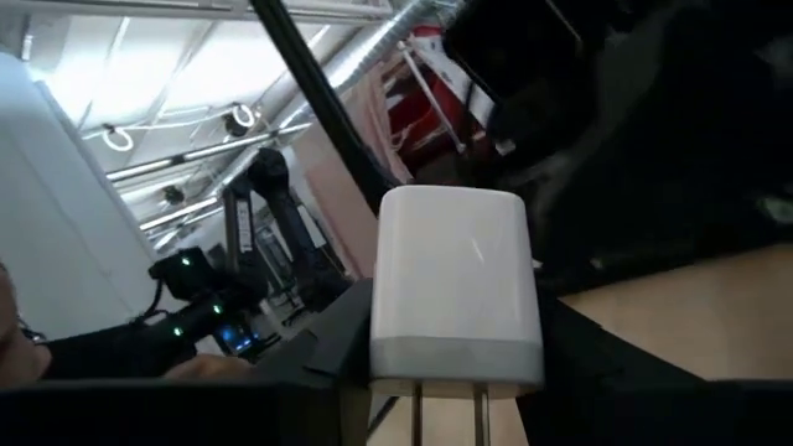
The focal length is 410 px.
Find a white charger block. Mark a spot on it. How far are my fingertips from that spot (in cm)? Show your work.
Where the fingertips would meet: pixel (439, 294), depth ≈ 10.9 cm
White charger block: pixel (455, 342), depth ≈ 7.1 cm
Ahead = object depth - fingertip depth = 7.1 - 10.9 = -3.8 cm
Right of the fingertips ≈ -0.1 cm
Down from the fingertips ≈ 0.2 cm
Distance = sqrt(ahead^2 + right^2 + down^2) = sqrt((-3.8)^2 + (-0.1)^2 + 0.2^2) = 3.8 cm
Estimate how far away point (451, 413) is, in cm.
41.0
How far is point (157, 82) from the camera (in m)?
3.61
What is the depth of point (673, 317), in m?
0.36
